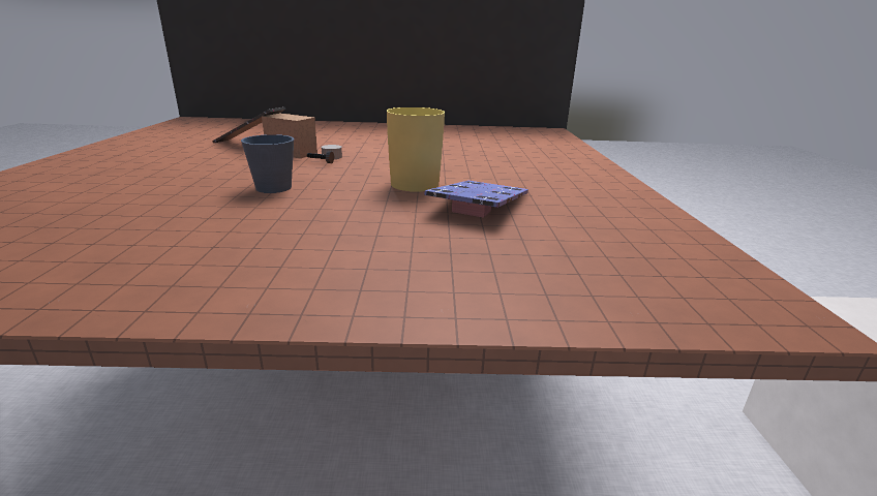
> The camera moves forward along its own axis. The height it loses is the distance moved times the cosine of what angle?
roughly 66 degrees
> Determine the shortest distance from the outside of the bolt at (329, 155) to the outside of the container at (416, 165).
roughly 16.6 centimeters
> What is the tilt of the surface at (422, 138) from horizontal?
roughly 88 degrees
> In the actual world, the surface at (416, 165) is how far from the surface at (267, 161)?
roughly 23.0 centimeters
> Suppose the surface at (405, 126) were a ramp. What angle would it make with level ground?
roughly 89 degrees
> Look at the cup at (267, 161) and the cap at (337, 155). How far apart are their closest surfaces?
roughly 17.5 centimeters
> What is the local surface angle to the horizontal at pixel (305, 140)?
roughly 90 degrees
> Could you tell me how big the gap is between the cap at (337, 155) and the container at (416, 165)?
roughly 19.0 centimeters
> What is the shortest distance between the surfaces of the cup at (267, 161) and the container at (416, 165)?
roughly 14.9 centimeters
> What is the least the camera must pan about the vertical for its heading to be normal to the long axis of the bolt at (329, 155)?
roughly 15 degrees
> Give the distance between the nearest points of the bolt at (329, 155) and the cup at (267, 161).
roughly 13.9 centimeters
